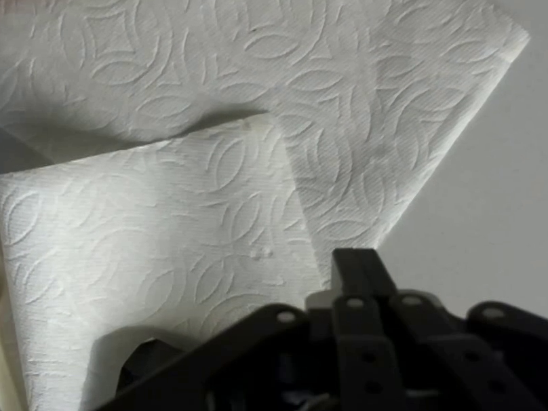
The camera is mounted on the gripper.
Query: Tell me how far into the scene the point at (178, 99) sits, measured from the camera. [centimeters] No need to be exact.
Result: The point at (178, 99) sits about 25 centimeters away.
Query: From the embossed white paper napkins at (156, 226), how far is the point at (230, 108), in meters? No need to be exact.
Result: The distance is about 0.07 meters.
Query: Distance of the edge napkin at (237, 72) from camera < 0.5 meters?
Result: yes
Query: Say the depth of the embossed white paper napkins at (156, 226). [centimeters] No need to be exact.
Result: 25 centimeters, roughly.
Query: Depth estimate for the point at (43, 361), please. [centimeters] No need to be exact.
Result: Roughly 22 centimeters from the viewpoint.
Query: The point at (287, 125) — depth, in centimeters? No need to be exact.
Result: About 25 centimeters from the camera.
